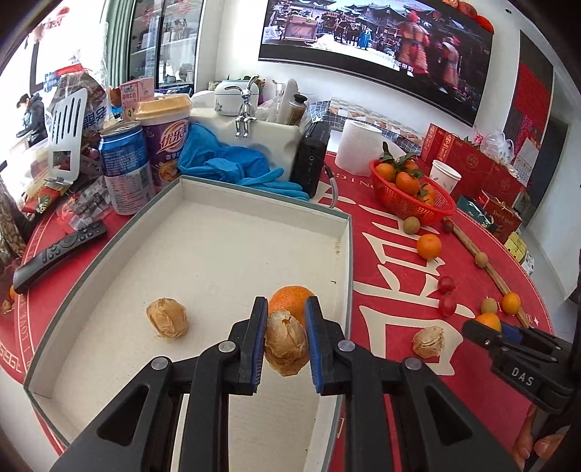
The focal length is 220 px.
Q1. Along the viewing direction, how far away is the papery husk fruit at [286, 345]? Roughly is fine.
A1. Judging by eye, the papery husk fruit at [286, 345] is 10 cm from the camera.

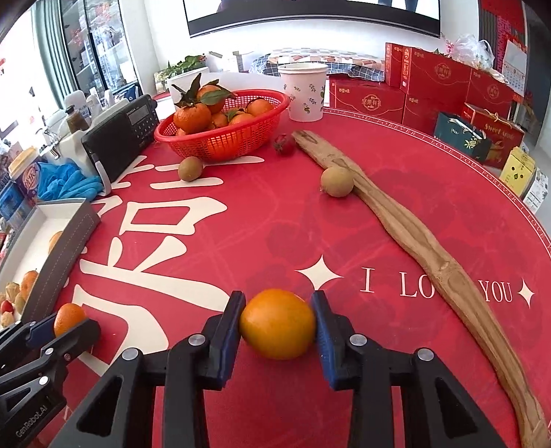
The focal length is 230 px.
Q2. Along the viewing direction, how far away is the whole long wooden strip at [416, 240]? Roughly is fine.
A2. Judging by eye, the whole long wooden strip at [416, 240] is 14 cm from the camera.

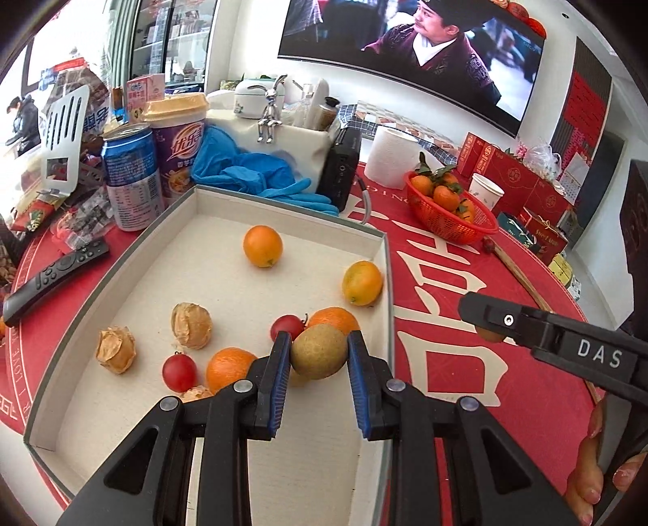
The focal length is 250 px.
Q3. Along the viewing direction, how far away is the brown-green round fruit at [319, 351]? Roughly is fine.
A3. Judging by eye, the brown-green round fruit at [319, 351] is 10 cm from the camera.

